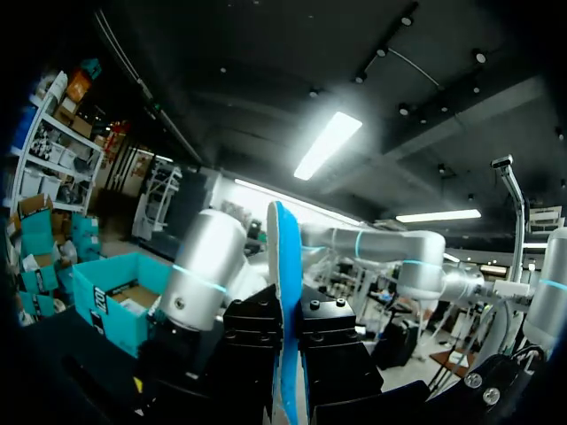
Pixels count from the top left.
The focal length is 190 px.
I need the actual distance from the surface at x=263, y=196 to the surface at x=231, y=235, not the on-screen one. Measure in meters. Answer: 4.36 meters.
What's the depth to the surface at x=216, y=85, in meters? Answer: 2.01 meters.
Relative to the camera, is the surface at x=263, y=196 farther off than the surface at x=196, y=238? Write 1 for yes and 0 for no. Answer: 1
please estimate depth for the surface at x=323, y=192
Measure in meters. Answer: 4.29 meters.
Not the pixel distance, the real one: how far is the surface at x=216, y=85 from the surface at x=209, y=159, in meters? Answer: 2.20 meters.
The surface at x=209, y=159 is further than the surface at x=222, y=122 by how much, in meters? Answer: 1.07 meters.
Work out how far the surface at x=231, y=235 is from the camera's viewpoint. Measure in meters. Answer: 0.28 meters.
